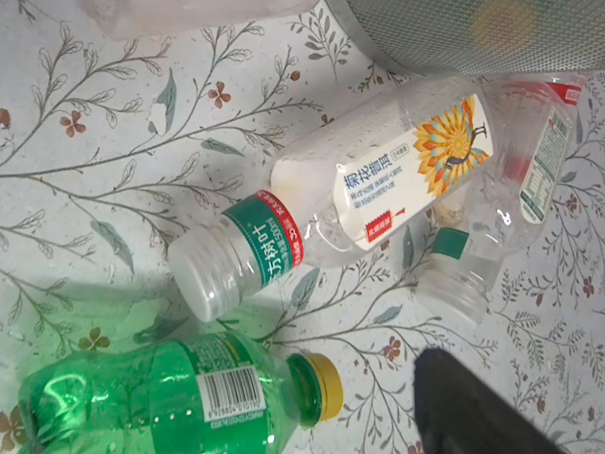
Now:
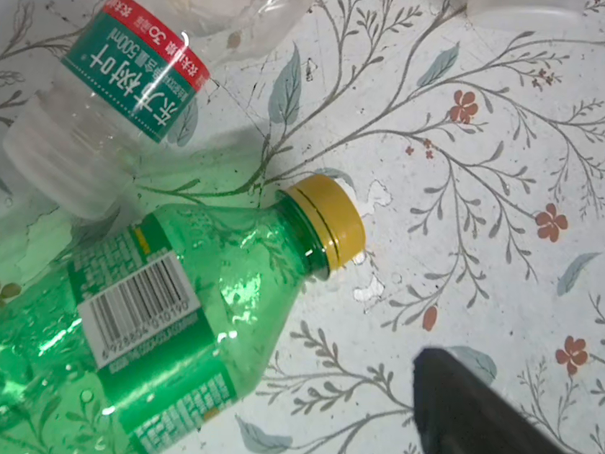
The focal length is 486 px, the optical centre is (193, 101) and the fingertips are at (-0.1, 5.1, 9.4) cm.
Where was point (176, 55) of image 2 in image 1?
[296, 249]
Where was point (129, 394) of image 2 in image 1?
[215, 447]
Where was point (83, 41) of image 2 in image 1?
[240, 210]
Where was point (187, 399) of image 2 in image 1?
out of view
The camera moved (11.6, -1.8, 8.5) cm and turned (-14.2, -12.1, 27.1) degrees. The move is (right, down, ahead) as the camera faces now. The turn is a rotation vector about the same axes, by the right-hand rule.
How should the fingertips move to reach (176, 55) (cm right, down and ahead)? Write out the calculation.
Same point in image 1: (296, 249)
Lens distortion: small
Without the rotation = (296, 249) rotated by (14.2, 12.1, -27.1) degrees = (434, 45)
Disparity in x = 434 - 176 = 258 px
Pixels from centre = 434 - 193 = 241 px
Depth = (focal length × move right - pixels from centre × move ahead) / disparity = (486 × 11.6 - 241 × 8.5) / 258 = (5637.6 - 2048.5) / 258 = 3589.1 / 258 = 13.9 cm
Right of the camera = (x - centre x) × depth / focal length = (176 - 193) × 13.9 / 486 = -0.5 cm
Down from the camera = (y - centre y) × depth / focal length = (55 - 101) × 13.9 / 486 = -1.3 cm
Offset = (right, down, depth) - fingertips = (-0.5, -1.3, 13.9) - (-0.1, 5.1, 9.4) = (-0.4, -6.4, 4.5) cm
Would closing now pinch that exact spot? no
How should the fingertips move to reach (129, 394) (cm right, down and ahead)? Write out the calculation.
Same point in image 1: (215, 447)
Lens distortion: small
Without the rotation = (215, 447) rotated by (14.2, 12.1, -27.1) degrees = (429, 242)
Disparity in x = 429 - 129 = 300 px
Pixels from centre = 429 - 193 = 236 px
Depth = (focal length × move right - pixels from centre × move ahead) / disparity = (486 × 11.6 - 236 × 8.5) / 300 = (5637.6 - 2006) / 300 = 3631.6 / 300 = 12.1 cm
Right of the camera ≈ -1.6 cm
Down from the camera ≈ 6.8 cm
Offset = (right, down, depth) - fingertips = (-1.6, 6.8, 12.1) - (-0.1, 5.1, 9.4) = (-1.5, 1.7, 2.7) cm
Would closing now pinch that exact spot? no
